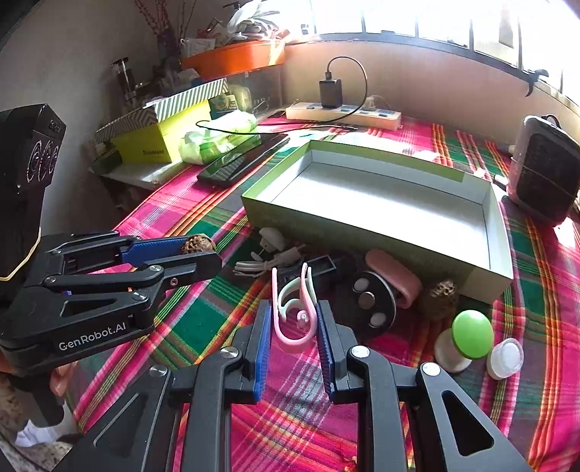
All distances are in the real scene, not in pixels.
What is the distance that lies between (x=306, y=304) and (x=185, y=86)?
670mm

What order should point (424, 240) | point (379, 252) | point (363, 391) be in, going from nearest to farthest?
1. point (363, 391)
2. point (379, 252)
3. point (424, 240)

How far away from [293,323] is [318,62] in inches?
26.48

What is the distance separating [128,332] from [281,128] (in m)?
0.468

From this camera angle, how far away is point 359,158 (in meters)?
0.279

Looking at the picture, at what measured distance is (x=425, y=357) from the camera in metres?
0.123

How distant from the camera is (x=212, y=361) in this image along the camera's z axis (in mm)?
69

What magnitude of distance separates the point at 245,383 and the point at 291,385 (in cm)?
7.7

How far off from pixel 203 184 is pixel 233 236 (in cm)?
13.9

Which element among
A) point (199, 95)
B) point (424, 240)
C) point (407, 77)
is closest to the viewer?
point (424, 240)

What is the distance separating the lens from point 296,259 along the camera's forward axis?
0.184 meters

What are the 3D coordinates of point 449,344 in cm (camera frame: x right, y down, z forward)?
(10.7, 7.1, 11.8)

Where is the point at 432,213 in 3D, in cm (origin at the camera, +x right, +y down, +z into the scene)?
(15.1, -2.6, 21.7)

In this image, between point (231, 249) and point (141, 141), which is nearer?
point (231, 249)

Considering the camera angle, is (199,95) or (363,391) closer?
(363,391)

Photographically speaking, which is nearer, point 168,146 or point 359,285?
point 359,285

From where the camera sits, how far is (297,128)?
443 millimetres

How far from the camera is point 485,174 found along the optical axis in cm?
27.2

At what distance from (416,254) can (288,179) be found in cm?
17.6

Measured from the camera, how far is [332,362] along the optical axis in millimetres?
71

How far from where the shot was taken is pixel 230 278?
0.639 ft

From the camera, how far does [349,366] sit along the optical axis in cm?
7.2

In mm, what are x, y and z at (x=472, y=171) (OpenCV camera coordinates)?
(281, -104, 273)
